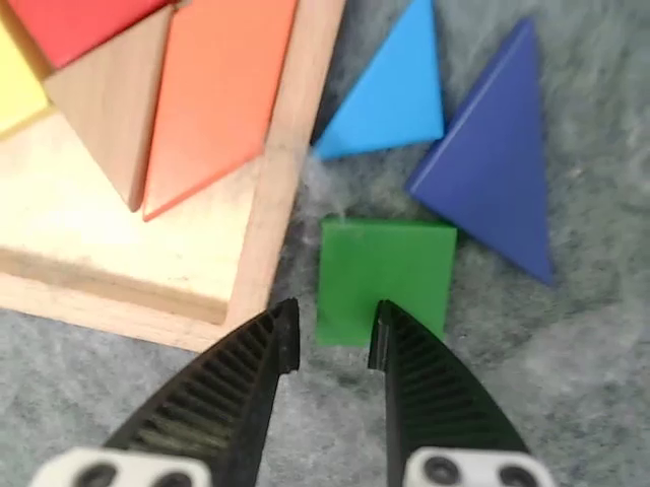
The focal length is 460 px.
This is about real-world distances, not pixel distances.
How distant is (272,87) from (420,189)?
4.3cm

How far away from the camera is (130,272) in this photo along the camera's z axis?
0.12 m

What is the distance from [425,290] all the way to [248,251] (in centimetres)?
4.8

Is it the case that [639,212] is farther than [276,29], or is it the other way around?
[639,212]

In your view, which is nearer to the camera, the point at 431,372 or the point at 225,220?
the point at 431,372

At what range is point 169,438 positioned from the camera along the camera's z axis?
7.9cm

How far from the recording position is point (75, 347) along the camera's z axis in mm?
134

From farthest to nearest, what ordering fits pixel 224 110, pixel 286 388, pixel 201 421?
pixel 286 388, pixel 224 110, pixel 201 421

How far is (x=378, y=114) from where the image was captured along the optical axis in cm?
10.9

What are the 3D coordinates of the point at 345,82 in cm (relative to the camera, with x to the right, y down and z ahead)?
(0.6, -3.8, 11.4)

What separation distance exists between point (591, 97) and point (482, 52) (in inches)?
1.18

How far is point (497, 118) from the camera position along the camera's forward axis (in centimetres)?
10.9

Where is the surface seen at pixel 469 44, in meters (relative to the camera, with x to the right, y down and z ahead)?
(0.036, -0.047, 0.111)

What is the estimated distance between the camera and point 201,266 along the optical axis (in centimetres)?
12.5

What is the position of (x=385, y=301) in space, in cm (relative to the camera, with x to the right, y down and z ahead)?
(1.7, 1.6, 11.8)

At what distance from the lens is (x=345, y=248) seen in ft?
0.39

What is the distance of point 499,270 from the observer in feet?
0.42

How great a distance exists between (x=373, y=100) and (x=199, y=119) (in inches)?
1.60

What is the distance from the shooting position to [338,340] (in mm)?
127

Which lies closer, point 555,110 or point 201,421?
point 201,421

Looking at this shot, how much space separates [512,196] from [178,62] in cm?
8.5

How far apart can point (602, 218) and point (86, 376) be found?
0.15m

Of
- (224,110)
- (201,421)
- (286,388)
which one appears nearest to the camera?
(201,421)
